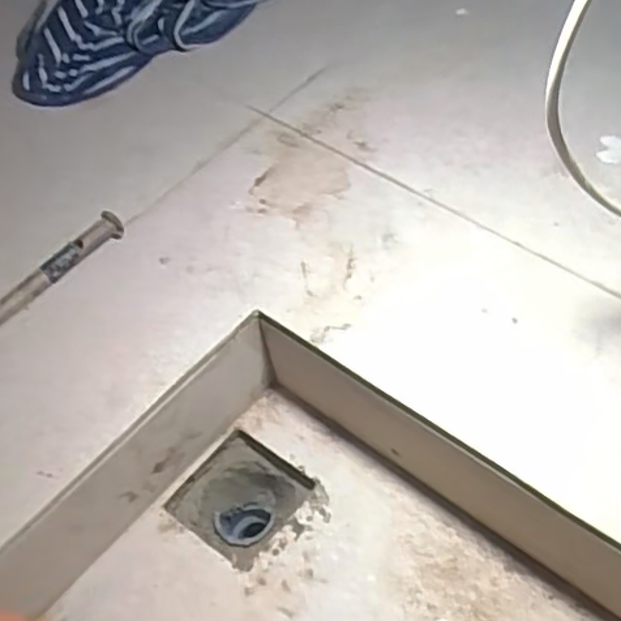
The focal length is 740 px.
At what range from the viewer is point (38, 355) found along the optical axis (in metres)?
0.660

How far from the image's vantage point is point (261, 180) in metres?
0.752

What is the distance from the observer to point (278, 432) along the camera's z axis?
720 mm

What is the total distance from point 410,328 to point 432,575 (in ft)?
0.705

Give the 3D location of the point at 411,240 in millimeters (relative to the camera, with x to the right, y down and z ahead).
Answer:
(95, -65, 689)

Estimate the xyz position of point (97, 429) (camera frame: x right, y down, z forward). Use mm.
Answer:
(-166, 95, 602)

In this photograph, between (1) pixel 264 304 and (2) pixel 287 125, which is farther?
(2) pixel 287 125

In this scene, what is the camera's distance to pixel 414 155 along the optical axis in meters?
0.764

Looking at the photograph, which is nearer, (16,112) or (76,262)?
(76,262)

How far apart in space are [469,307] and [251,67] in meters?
0.455

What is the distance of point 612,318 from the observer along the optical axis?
1.983ft

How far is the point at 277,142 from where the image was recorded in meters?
0.789

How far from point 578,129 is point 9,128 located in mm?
614

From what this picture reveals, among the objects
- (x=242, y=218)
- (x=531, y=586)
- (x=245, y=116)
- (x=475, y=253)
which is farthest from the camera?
(x=245, y=116)

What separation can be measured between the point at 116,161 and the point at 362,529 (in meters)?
0.454

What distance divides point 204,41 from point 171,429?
1.725 ft

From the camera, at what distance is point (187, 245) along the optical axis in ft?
2.357

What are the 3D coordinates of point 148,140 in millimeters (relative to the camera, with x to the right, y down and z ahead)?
(-168, -178, 820)

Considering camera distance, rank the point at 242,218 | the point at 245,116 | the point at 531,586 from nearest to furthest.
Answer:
1. the point at 531,586
2. the point at 242,218
3. the point at 245,116

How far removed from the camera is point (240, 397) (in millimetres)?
721

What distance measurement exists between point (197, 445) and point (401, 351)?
0.218 metres

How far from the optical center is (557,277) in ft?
2.093

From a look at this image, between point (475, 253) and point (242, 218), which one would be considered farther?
point (242, 218)
